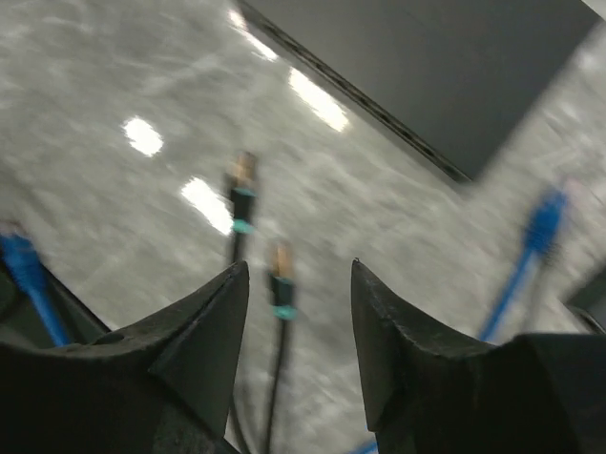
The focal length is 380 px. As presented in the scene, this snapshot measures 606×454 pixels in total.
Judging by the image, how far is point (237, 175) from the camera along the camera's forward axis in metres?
0.216

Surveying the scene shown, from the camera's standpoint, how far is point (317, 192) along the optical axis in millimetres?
216

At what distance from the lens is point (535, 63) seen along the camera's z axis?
0.181 meters

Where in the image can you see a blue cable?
(532, 245)

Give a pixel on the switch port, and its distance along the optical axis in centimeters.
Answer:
[379, 109], 18.9 centimeters

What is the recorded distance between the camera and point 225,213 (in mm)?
219

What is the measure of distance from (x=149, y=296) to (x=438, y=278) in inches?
6.79

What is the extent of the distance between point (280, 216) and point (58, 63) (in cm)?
15.2

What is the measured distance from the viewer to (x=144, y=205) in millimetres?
220

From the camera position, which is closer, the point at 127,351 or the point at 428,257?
the point at 127,351

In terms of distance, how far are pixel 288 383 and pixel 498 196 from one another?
0.550 ft

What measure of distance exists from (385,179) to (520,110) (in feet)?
0.249

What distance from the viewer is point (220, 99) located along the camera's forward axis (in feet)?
0.694

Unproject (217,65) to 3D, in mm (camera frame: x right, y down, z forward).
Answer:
(-48, -90, 209)

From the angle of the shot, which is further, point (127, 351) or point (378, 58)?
point (378, 58)

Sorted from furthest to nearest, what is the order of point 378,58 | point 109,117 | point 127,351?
point 109,117 > point 378,58 > point 127,351

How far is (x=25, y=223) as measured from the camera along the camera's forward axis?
8.80 inches

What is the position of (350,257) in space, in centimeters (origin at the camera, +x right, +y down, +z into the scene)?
(2.8, 1.8, 22.0)

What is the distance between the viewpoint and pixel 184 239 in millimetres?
222
